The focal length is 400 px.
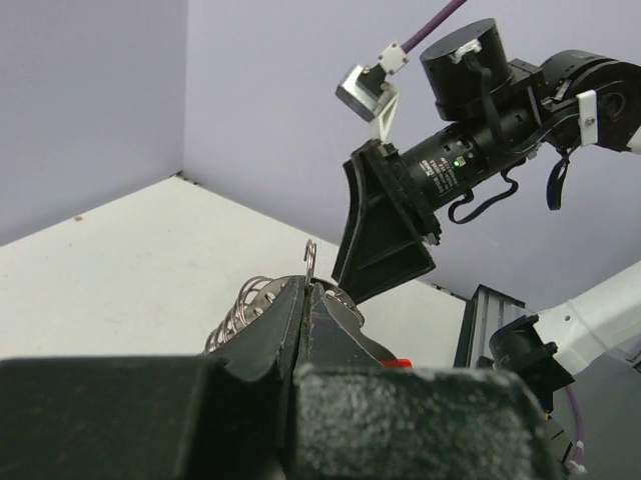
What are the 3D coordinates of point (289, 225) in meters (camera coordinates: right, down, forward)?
(-0.065, -0.044, 0.907)

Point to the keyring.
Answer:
(245,302)

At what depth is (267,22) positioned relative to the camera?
2.398 feet

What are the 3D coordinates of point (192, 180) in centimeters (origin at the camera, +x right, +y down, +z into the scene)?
(-30.9, -15.8, 96.8)

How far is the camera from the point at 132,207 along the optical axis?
0.768 meters

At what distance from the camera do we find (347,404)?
31 mm

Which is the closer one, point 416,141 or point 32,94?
point 32,94

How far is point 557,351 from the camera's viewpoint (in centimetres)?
43.0

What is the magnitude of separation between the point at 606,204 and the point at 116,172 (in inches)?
34.82

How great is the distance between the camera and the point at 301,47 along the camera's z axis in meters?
0.727

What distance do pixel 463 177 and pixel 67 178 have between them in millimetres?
660

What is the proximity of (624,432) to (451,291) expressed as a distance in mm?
353

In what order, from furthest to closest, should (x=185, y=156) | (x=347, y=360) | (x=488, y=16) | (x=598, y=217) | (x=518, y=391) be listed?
(x=185, y=156) > (x=598, y=217) > (x=488, y=16) > (x=347, y=360) > (x=518, y=391)

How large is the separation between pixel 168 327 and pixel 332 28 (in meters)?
0.569

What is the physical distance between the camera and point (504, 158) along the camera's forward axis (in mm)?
303

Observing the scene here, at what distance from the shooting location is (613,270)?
681mm

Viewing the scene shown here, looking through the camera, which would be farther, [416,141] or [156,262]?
[416,141]

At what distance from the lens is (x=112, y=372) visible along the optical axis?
0.109 ft
